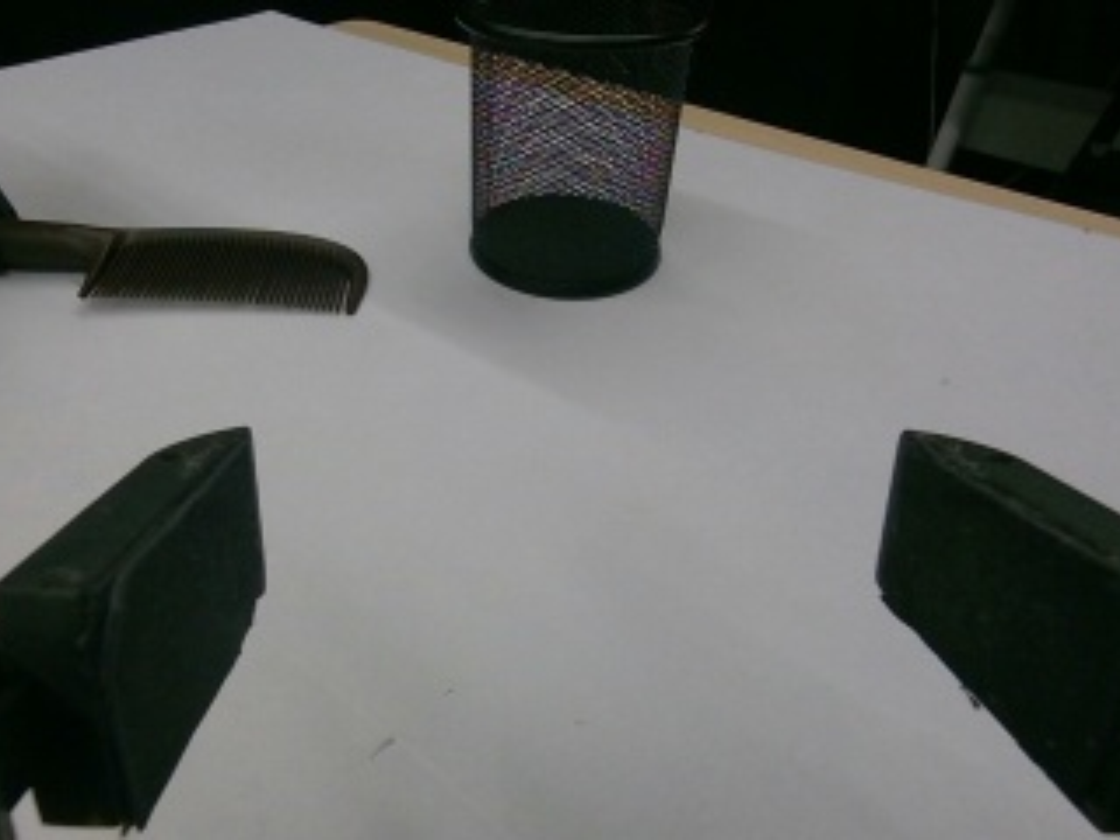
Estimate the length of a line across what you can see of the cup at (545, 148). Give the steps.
Real size: about 7.5 cm
Edge pixels: (474, 148), (673, 148)
Size in pixels = 673 - 474 = 199 px
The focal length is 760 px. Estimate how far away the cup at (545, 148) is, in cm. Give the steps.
Distance = focal length * real size / size in pixels = 760 * 7.5 / 199 = 28.6 cm
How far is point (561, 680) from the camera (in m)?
0.181
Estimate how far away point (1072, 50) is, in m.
1.277
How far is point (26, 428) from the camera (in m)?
0.242
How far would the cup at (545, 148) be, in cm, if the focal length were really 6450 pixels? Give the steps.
Distance = focal length * real size / size in pixels = 6450 * 7.5 / 199 = 243.1 cm
